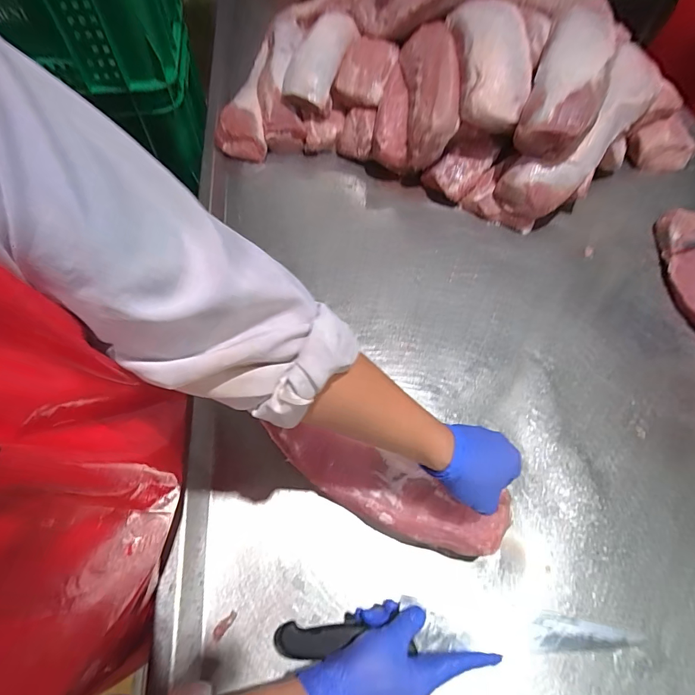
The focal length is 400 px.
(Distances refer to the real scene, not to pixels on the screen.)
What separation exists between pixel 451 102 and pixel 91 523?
863mm

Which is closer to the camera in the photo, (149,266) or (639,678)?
(149,266)

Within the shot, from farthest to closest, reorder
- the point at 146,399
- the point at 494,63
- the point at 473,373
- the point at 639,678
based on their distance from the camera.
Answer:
the point at 494,63, the point at 473,373, the point at 639,678, the point at 146,399

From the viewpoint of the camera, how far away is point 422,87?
31.34 inches

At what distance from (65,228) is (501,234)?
78.9 centimetres

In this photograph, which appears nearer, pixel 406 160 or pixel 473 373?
pixel 473 373

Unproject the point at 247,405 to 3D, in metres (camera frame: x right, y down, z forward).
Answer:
(-0.082, 0.048, 0.318)

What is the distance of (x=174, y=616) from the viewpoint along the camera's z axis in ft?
1.388

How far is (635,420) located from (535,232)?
1.348 ft

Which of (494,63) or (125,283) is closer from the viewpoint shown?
(125,283)

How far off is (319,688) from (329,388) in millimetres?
260

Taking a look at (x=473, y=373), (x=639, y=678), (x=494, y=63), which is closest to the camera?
(x=639, y=678)

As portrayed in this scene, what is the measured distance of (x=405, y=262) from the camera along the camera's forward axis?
0.770m

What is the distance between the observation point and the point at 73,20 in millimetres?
605

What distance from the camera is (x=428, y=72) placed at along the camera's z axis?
0.784m

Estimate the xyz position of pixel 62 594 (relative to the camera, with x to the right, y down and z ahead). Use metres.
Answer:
(-0.176, 0.153, 0.232)

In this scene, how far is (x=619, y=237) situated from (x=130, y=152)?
89.2 centimetres

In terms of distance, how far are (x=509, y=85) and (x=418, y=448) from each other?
0.717 metres

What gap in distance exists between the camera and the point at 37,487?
0.698ft

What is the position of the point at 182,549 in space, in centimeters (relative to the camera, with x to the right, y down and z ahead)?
(-20.1, 24.6, 46.5)

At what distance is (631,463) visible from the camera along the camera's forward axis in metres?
0.573

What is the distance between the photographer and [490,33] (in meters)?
0.788

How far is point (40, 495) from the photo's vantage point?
0.215 metres
